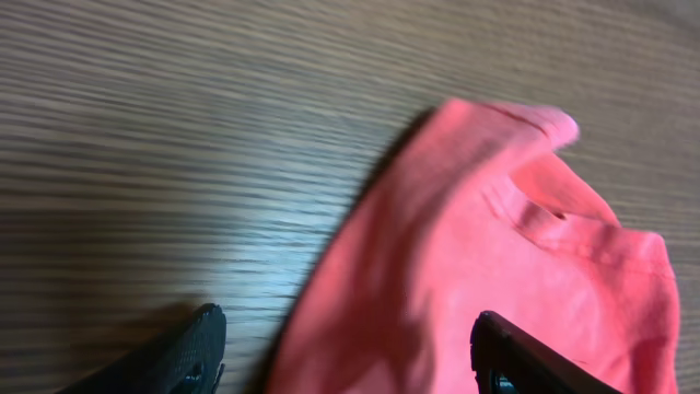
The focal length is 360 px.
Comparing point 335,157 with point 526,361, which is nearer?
point 526,361

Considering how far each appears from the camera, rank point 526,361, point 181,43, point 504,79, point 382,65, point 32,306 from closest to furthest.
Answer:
point 526,361, point 32,306, point 181,43, point 382,65, point 504,79

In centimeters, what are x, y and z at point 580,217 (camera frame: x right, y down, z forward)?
(10.1, 0.9, 15.6)

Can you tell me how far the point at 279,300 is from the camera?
0.12m

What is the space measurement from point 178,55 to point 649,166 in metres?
0.26

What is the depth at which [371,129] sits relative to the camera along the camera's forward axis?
0.14m

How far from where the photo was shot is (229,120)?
0.12 metres

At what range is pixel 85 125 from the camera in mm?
105

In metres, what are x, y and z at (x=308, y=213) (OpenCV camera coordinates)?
(-0.015, 0.006, 0.128)

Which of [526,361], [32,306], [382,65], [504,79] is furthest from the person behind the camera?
[504,79]

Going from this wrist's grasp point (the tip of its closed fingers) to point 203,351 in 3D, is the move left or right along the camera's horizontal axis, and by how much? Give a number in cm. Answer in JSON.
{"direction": "left", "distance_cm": 3.3}

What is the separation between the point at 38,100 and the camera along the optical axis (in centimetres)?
10.1

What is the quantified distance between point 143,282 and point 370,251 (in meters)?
0.07

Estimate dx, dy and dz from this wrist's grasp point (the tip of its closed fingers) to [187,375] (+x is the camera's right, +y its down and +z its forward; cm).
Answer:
(-3.4, 0.4, -2.0)

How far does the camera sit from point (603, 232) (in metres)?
0.16

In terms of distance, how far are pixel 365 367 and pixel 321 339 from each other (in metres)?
0.02

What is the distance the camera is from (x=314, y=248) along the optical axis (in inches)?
4.98

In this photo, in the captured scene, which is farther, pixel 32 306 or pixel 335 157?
pixel 335 157

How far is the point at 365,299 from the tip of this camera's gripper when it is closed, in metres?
0.02

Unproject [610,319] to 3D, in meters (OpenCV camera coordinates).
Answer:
(0.120, 0.056, 0.162)

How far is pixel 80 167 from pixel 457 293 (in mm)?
127

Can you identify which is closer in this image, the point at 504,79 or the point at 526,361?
the point at 526,361

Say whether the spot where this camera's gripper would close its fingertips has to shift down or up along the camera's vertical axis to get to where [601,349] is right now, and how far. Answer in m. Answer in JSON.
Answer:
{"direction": "down", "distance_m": 0.035}

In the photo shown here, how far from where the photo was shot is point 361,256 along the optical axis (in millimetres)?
121

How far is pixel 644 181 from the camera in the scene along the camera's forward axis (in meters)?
0.21

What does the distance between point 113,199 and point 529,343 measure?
4.57 inches

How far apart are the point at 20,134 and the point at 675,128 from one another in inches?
13.31
